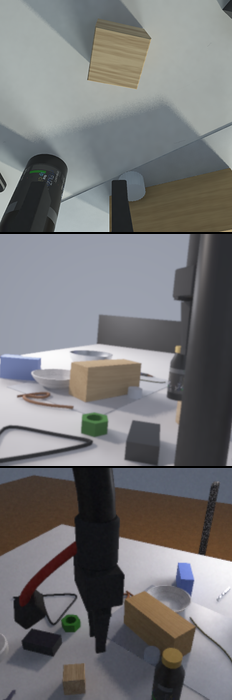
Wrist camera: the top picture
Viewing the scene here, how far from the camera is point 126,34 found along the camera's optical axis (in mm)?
139

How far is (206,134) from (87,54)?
15.1cm

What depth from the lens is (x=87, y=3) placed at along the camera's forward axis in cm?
16.3

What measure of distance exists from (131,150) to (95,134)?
4.5 cm

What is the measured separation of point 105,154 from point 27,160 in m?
0.091

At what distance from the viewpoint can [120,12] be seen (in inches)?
6.56

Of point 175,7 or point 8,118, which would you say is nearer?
point 175,7

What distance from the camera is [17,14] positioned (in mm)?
166

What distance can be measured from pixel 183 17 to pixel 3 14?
14.2cm

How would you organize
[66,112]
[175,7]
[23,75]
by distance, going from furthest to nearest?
[66,112], [23,75], [175,7]

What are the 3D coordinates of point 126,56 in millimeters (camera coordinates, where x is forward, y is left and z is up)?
(147, -7, 41)

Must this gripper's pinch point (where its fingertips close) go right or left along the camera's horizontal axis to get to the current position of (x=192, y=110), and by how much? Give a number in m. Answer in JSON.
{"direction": "right", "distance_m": 0.095}

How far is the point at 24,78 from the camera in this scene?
7.62 inches

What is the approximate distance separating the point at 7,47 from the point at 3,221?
0.146 meters

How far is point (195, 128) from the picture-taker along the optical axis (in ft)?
0.748

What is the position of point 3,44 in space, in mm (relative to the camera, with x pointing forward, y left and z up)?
(177, 94, 60)

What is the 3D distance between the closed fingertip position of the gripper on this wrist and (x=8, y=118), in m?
0.148

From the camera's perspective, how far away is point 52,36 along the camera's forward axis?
17.5 cm

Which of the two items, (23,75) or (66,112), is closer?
(23,75)

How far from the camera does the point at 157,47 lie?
7.16 inches

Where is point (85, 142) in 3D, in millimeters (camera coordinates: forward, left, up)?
(234, 33, -29)

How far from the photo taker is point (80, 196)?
27.9 cm

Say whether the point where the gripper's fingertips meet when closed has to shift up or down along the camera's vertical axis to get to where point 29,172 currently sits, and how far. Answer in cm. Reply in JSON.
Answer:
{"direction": "down", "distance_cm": 2.2}

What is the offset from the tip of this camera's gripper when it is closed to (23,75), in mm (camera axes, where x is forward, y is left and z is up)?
(89, 66, 73)

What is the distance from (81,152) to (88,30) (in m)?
0.131

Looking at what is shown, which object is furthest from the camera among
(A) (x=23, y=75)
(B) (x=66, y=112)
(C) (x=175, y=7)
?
(B) (x=66, y=112)

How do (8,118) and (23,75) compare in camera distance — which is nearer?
(23,75)
